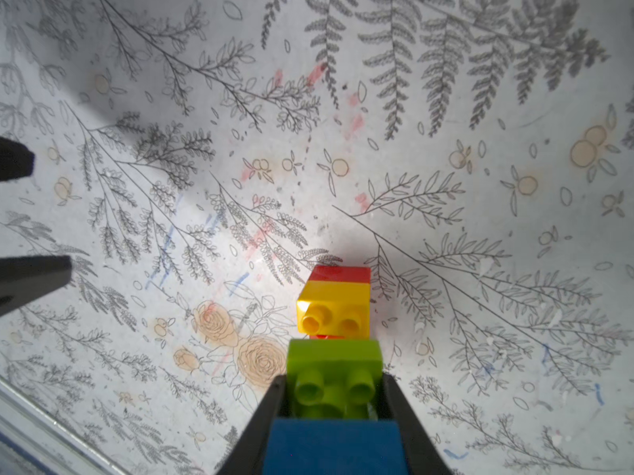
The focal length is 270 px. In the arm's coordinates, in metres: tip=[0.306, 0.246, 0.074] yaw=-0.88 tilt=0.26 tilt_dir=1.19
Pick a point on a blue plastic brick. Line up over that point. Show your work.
Blue plastic brick: at (332, 446)
Going straight down, the gripper lands at: (334, 389)
Gap right in the image ≈ 0.003 m
Gap up in the image ≈ 0.010 m (as if seen from straight overhead; perspective puts the point's pixel below the landing spot)
Image right, in the arm's axes = (cos(yaw), sin(yaw)) = (cos(-0.88), sin(-0.88)) = (0.637, -0.771)
Image up, in the arm's axes = (-sin(yaw), cos(yaw)) = (0.771, 0.637)
Move = gap right * image right + gap up * image up = 0.003 * (0.637, -0.771) + 0.010 * (0.771, 0.637) = (0.010, 0.004) m
New position = tip + move = (0.306, 0.246) + (0.010, 0.004) = (0.316, 0.250) m
Length of the move = sqrt(0.010^2 + 0.004^2) = 0.011 m
Lined up before moving (within 0.02 m)? 0.011 < 0.02, so yes
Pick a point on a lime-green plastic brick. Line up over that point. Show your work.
Lime-green plastic brick: at (332, 362)
Going straight down, the gripper lands at: (334, 389)
Gap right in the image ≈ 0.000 m
Gap up in the image ≈ 0.014 m
Image right, in the arm's axes = (cos(yaw), sin(yaw)) = (cos(-0.88), sin(-0.88)) = (0.637, -0.771)
Image up, in the arm's axes = (-sin(yaw), cos(yaw)) = (0.771, 0.637)
Move = gap right * image right + gap up * image up = 0.000 * (0.637, -0.771) + 0.014 * (0.771, 0.637) = (0.011, 0.009) m
New position = tip + move = (0.306, 0.246) + (0.011, 0.009) = (0.317, 0.255) m
Length of the move = sqrt(0.011^2 + 0.009^2) = 0.014 m
Lined up before moving (within 0.02 m)? 0.014 < 0.02, so yes
